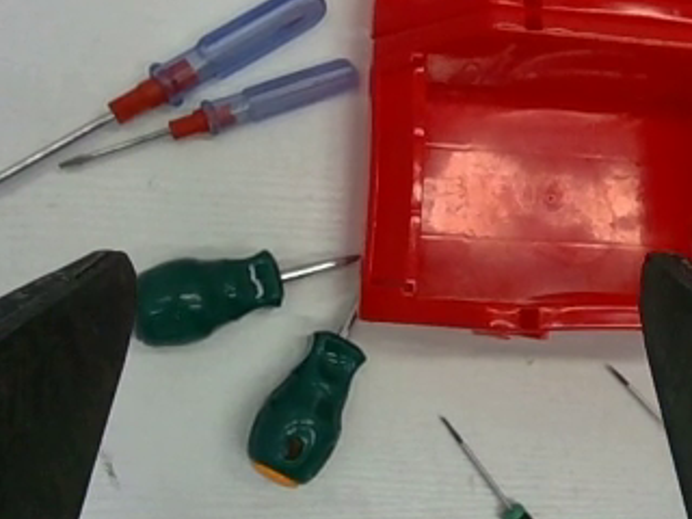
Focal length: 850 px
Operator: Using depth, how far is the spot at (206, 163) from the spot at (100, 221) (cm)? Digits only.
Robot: 4.9
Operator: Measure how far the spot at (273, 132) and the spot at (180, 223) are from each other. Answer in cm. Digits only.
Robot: 5.5
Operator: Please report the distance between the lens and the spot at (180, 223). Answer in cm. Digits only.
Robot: 35.9
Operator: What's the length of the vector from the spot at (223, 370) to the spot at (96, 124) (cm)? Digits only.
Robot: 11.4
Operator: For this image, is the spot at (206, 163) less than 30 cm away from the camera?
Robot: No
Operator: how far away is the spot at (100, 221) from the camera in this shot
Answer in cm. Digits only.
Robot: 35.4
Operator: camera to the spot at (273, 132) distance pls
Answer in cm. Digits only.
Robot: 36.8
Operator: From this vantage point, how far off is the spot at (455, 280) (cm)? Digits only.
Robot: 37.1
